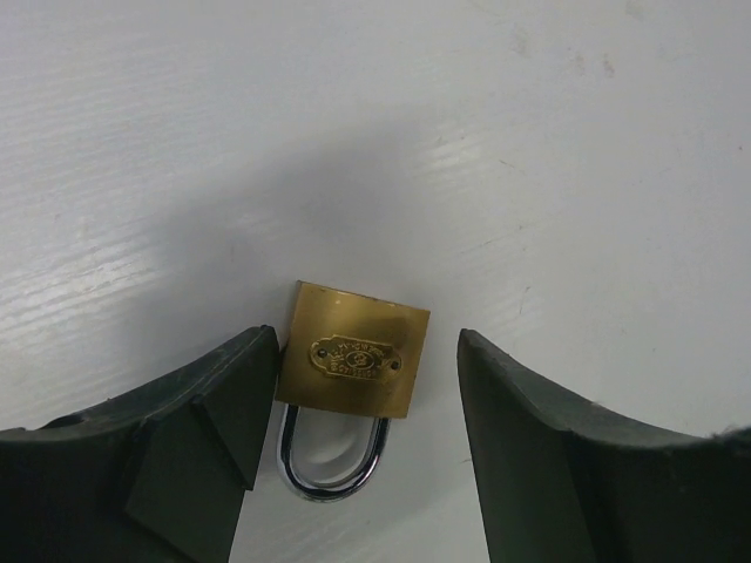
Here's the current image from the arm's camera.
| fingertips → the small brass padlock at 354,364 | 1.2 cm. |
